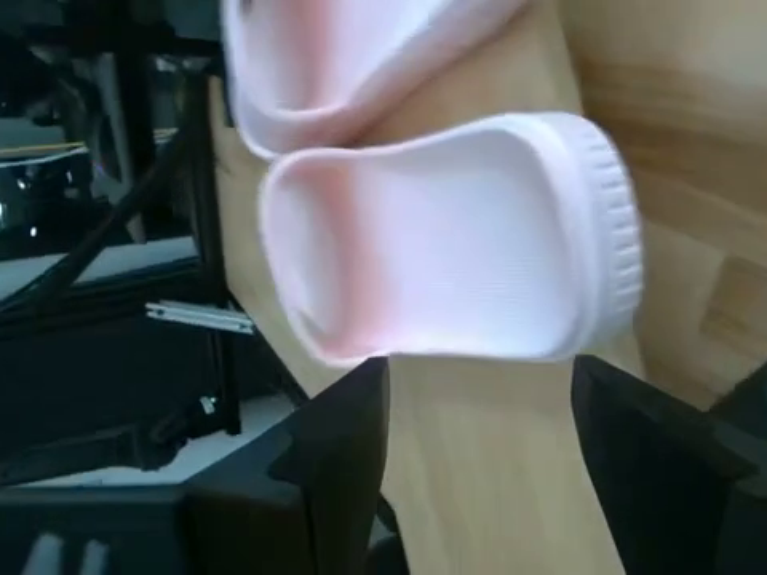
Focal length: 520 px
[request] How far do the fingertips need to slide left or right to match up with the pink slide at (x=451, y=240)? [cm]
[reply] Left: 0.6 centimetres
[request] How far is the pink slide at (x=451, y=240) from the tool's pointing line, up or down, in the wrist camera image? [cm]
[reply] Up: 0.4 centimetres
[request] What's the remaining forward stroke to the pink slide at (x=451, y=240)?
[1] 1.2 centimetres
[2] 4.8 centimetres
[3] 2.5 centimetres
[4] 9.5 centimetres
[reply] [4] 9.5 centimetres
